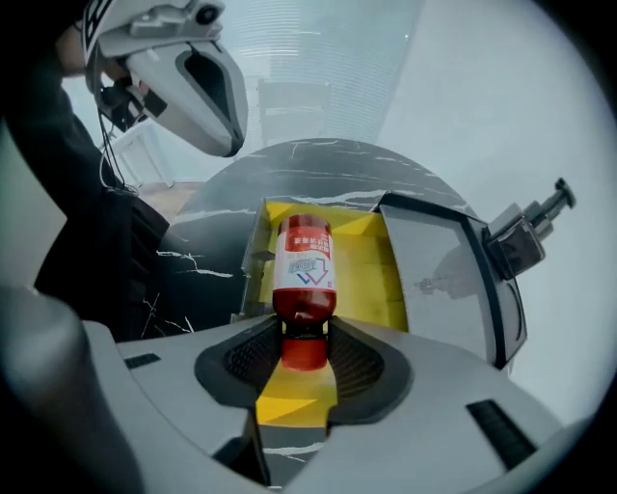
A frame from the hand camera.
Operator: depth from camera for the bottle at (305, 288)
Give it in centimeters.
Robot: 9.7 centimeters
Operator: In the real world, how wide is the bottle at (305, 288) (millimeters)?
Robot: 45 millimeters
